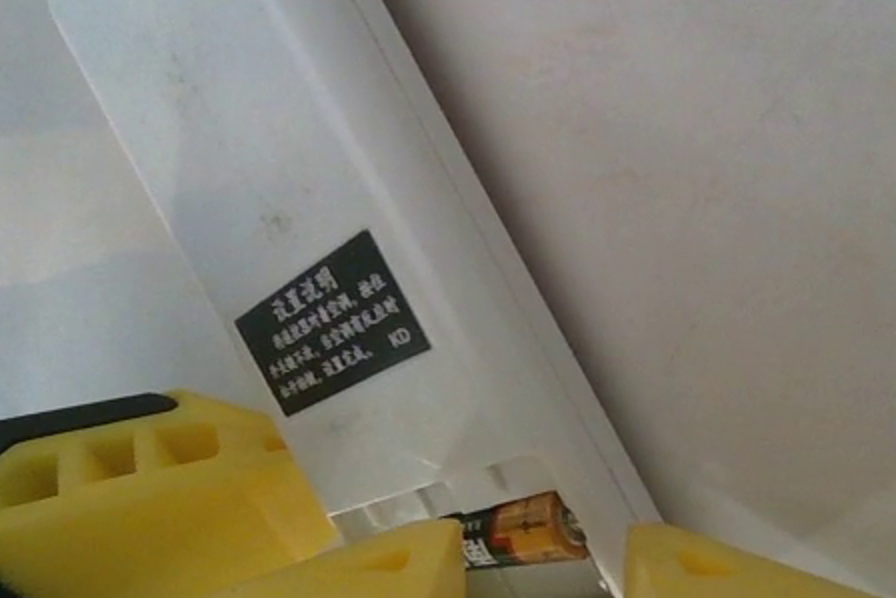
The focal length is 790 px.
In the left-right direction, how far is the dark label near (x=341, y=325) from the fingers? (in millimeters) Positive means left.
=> 28
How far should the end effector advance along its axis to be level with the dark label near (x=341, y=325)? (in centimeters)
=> 2.4
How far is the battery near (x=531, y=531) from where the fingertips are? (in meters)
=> 0.007
